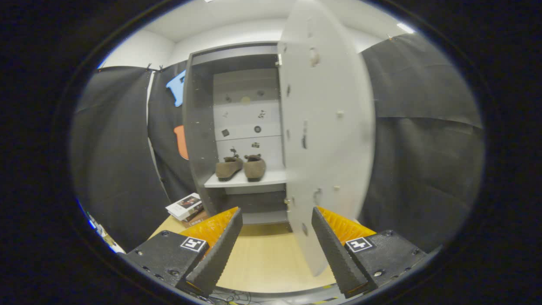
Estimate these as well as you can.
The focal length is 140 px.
Q1. Estimate depth: pixel (215,115). Tell me briefly.
A1. Pixel (215,115) appears at a camera distance of 0.698 metres.

Q2. So which is further, the shoes at (255,168) or pixel (278,193)? Tell me briefly.
A2. Between the shoes at (255,168) and pixel (278,193), the more distant from the lens is pixel (278,193).

Q3. What's the range from the camera to pixel (225,223)? Tell me briefly.
A3. Pixel (225,223) appears at a camera distance of 0.112 metres.

Q4. what depth is pixel (202,228) at
Tell me briefly.
A4. The distance between the lens and pixel (202,228) is 0.094 metres.

Q5. Give me the depth of pixel (355,229). Tell me briefly.
A5. Seen from the camera, pixel (355,229) lies at a depth of 0.083 metres.

